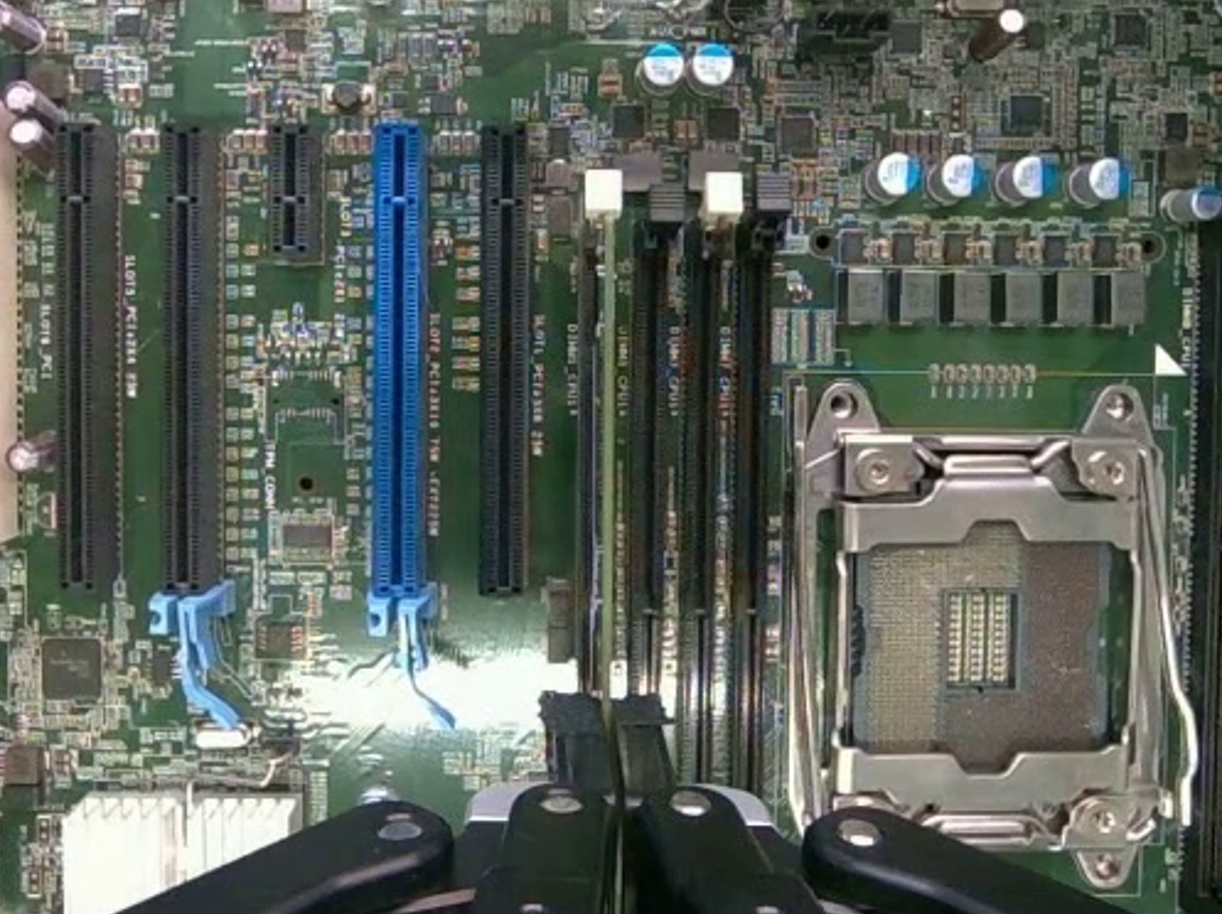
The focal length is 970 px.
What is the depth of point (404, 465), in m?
0.189
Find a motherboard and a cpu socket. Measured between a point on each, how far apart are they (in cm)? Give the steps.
Motherboard: at (419, 342), depth ≈ 19.1 cm
Cpu socket: at (987, 674), depth ≈ 19.5 cm
Gap across the image ≈ 13.3 cm
Depth gap = 19.5 - 19.1 = 0.4 cm
Distance = √(gap across the image² + depth gap²) = √(13.3² + 0.4²) = 13.3 cm
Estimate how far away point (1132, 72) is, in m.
0.195
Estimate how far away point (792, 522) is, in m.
0.195
